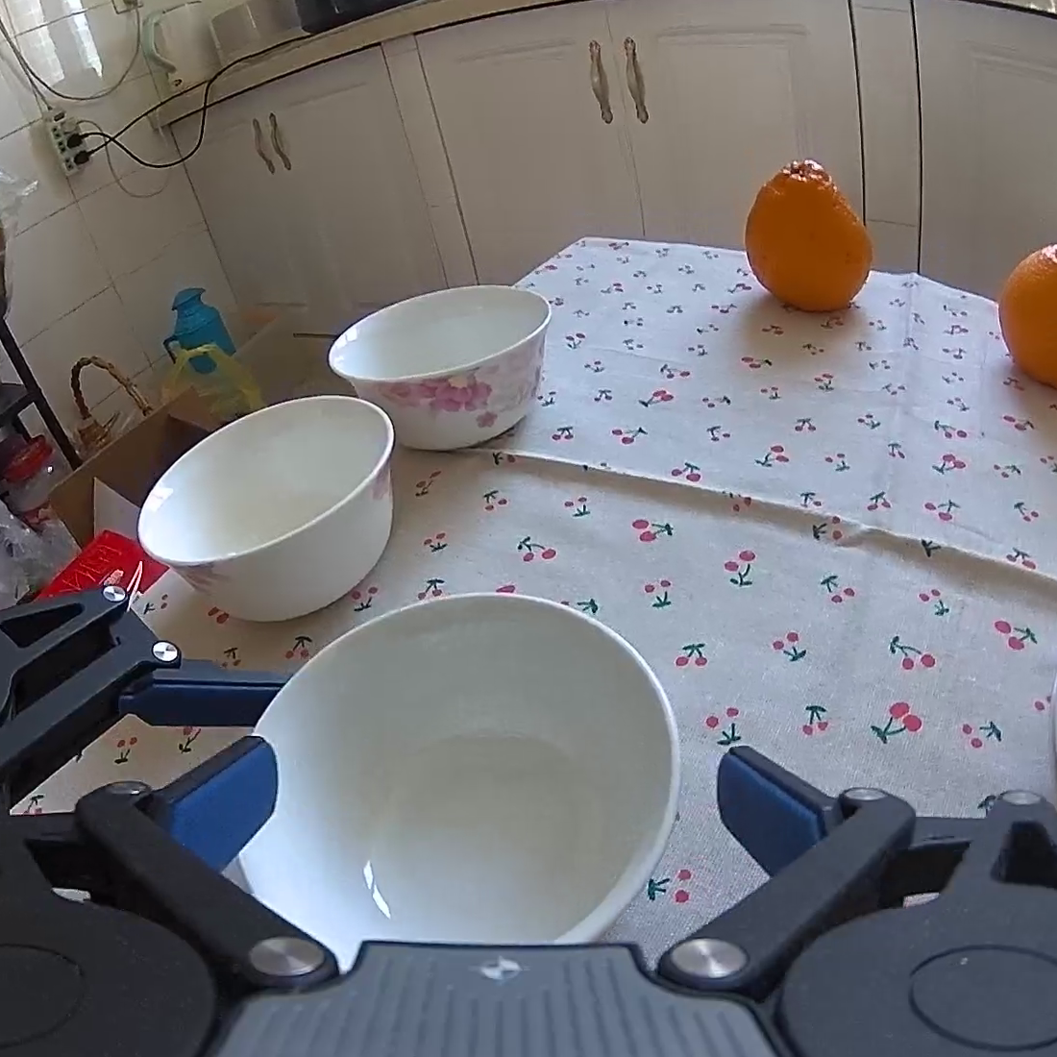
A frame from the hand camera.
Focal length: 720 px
Does the cherry-print cloth @ (847, 529) need moving right or left to be centred horizontally in the frame?
A: left
B: right
Answer: A
Estimate the width of the flowered bowl @ (462, 369): is it below 8 inches?
A: Yes
B: No
Answer: A
Along the horizontal axis of the image, is the flowered bowl @ (462, 369) left or right of the white bowl @ (285, 552)?
A: left
B: right
Answer: B
Moving the flowered bowl @ (462, 369) toward the white bowl @ (285, 552): up or down, as seen in the picture?
A: down
B: up
Answer: A
Relative to where the flowered bowl @ (462, 369) is in the frame, is the cherry-print cloth @ (847, 529) up or down?
A: up
B: down
Answer: B
